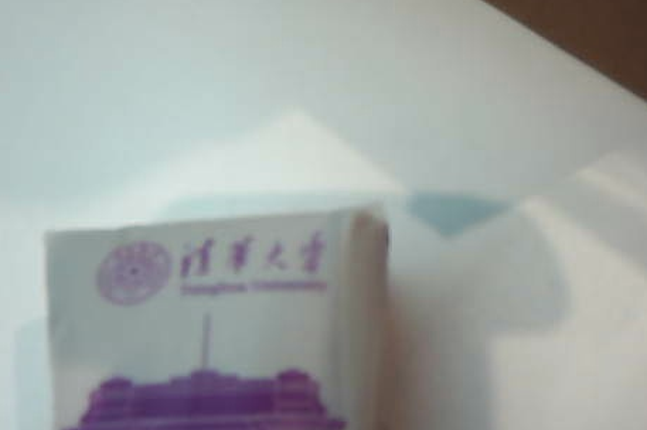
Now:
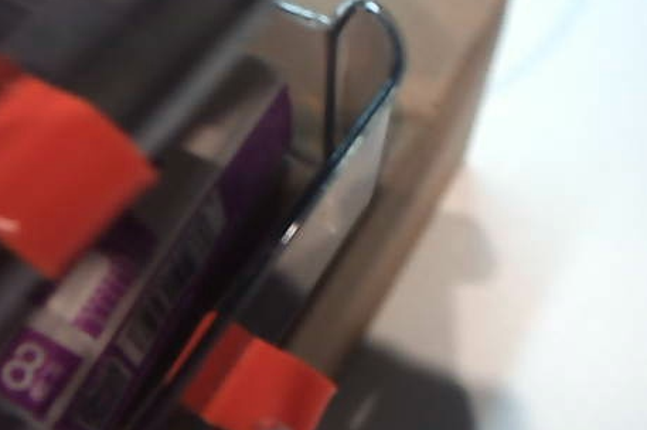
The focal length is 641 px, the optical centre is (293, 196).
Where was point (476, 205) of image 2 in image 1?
out of view
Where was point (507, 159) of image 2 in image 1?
out of view
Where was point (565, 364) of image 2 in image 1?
out of view
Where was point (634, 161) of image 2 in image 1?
out of view
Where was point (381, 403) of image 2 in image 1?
out of view
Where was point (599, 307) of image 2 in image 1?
out of view
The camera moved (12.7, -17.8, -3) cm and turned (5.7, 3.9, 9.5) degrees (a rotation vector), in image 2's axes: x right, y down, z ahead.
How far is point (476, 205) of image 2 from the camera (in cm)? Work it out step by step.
Match in image 1: out of view, so can't triangulate
Depth by eye: about 24.4 cm
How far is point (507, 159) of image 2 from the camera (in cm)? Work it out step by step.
Match in image 1: out of view, so can't triangulate
Depth by eye: about 25.3 cm
